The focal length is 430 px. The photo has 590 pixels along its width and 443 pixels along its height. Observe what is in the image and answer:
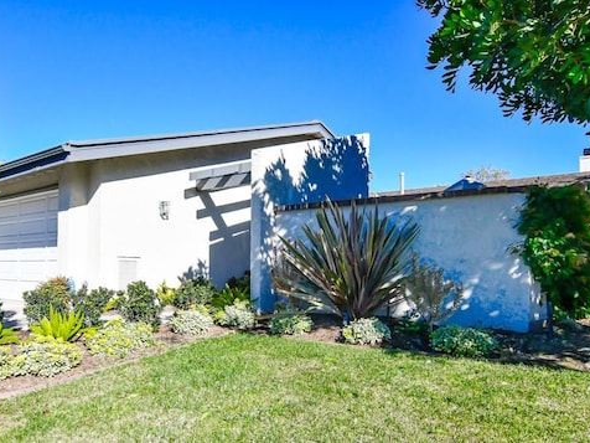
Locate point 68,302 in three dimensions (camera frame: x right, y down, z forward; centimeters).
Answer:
(-471, 168, 867)

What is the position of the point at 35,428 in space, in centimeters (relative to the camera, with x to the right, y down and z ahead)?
(-245, 195, 392)

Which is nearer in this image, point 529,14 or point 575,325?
point 529,14

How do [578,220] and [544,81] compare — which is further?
[578,220]

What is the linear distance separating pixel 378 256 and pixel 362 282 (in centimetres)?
54

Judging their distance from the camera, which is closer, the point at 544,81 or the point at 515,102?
the point at 544,81

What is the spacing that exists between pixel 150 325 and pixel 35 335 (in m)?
1.85

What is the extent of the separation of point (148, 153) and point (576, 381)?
29.6 feet

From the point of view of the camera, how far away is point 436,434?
376cm

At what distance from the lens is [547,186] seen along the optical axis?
7.10m

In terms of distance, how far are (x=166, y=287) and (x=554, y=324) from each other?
27.1 ft

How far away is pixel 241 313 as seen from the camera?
28.2 feet

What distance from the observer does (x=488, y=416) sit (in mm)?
4122

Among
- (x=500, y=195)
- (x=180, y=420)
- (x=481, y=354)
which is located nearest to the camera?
(x=180, y=420)

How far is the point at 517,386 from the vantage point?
16.0ft

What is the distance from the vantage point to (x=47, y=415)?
4243mm

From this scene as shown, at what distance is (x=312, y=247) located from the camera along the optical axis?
8.83 meters

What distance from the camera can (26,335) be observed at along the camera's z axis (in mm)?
7527

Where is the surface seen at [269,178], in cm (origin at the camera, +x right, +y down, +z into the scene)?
(-60, -101, 1001)

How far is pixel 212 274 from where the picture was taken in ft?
37.8

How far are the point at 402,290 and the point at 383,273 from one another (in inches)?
19.0

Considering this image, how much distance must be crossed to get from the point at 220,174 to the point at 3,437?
7324mm

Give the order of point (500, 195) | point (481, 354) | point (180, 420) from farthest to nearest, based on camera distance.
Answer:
point (500, 195)
point (481, 354)
point (180, 420)
